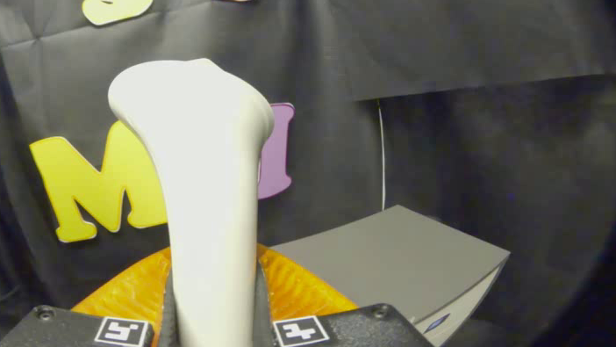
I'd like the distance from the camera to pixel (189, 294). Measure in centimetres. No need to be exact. approximately 9 cm
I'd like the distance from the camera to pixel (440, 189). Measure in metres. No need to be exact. approximately 0.70 m
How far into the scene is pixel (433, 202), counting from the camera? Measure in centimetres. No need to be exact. approximately 74 cm
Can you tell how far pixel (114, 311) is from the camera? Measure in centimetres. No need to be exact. approximately 7 cm
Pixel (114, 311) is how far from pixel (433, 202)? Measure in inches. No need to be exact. approximately 31 in
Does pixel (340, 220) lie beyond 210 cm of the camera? no
